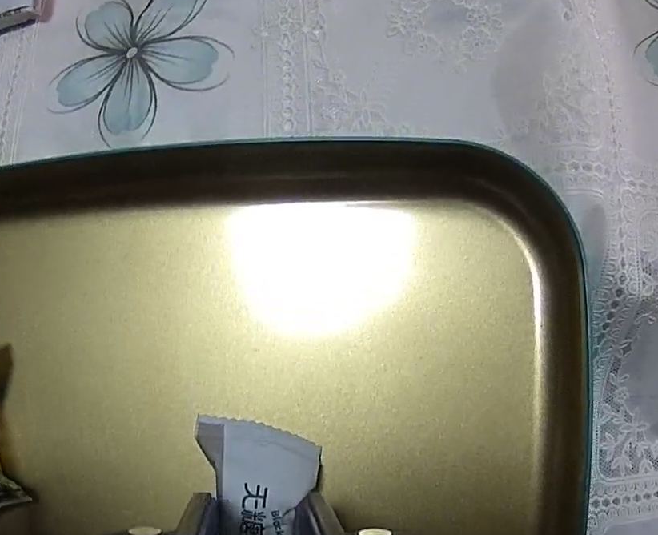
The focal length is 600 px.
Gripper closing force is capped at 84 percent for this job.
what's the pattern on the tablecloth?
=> blue flowers and white lace
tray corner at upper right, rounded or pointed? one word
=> Rounded
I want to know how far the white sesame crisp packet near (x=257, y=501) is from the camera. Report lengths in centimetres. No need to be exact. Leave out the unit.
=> 13
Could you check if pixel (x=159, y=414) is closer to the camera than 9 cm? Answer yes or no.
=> No
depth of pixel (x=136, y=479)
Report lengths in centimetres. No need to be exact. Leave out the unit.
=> 19
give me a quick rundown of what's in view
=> A gold-coloured tray or tin sits on a patterned white cloth, with a bright light reflecting off its base. The gripper is at a white packet with dark printing at the bottom of the view. Part of another, darker wrapper shows at the left edge.
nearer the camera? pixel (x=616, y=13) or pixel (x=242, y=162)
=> pixel (x=242, y=162)
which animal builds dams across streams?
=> Beavers build dams across streams.
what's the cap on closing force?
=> Closing force is capped at 84 percent.
